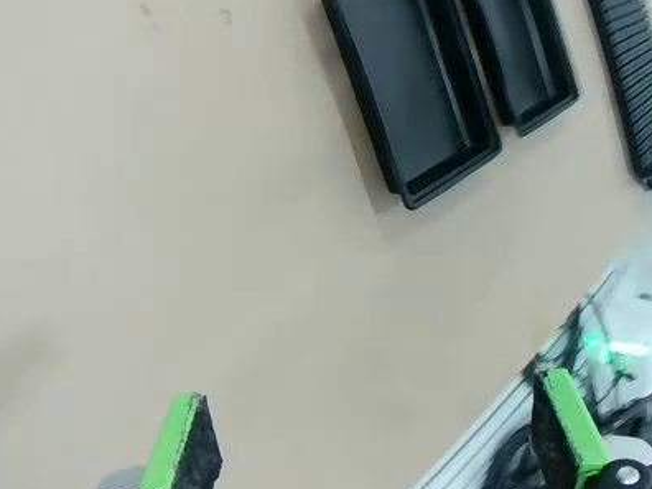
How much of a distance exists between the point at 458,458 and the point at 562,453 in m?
0.693

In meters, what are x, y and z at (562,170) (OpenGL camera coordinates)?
(0.264, 0.082, -0.628)

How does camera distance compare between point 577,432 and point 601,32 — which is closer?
point 577,432

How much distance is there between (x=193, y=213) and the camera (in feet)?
1.203

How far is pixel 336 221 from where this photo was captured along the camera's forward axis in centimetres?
43.5

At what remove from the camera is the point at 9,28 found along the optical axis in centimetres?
29.1

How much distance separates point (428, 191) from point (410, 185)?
0.018 metres

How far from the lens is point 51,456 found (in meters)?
0.307

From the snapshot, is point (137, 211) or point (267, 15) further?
point (267, 15)

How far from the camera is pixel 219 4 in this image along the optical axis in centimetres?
37.3

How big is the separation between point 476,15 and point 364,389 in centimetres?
34.5

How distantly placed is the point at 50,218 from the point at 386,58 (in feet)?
0.940

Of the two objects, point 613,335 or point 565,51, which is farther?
point 613,335

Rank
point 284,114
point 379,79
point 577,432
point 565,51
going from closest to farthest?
point 577,432 < point 284,114 < point 379,79 < point 565,51

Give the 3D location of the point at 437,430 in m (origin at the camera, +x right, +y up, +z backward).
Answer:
(0.095, -0.165, -0.504)

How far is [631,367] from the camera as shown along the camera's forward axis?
0.923 metres

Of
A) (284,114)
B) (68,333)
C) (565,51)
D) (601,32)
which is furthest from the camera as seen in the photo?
(601,32)

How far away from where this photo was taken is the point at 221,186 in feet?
1.242

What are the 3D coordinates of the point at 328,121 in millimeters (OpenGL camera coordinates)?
(1, 90, -431)

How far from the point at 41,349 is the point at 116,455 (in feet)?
0.258

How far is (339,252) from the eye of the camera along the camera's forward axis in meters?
0.439

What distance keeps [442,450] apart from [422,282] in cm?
15.6

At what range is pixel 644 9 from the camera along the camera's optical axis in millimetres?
757
